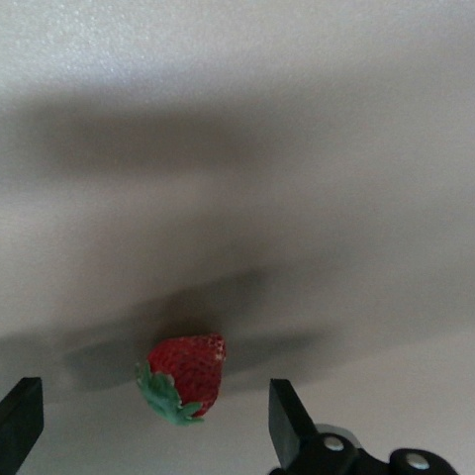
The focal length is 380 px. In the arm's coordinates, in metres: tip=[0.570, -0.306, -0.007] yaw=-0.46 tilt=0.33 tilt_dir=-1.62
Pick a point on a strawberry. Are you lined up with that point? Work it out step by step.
Strawberry: at (179, 378)
Going straight down, the gripper lands at: (157, 386)
Offset right in the picture ≈ 0.007 m
Offset up in the picture ≈ 0.025 m
Picture right, in the arm's axes = (cos(yaw), sin(yaw)) = (cos(-0.46), sin(-0.46)) = (0.896, -0.444)
Picture up, in the arm's axes = (-sin(yaw), cos(yaw)) = (0.444, 0.896)
Move = offset right × picture right + offset up × picture up = 0.007 × (0.896, -0.444) + 0.025 × (0.444, 0.896) = (0.017, 0.019) m
Goal = tip + move = (0.570, -0.306) + (0.017, 0.019) = (0.587, -0.287) m
Distance to move = √(0.017² + 0.019²) = 0.025 m
Lined up (within 0.02 m)? 0.025 ≥ 0.02, so no
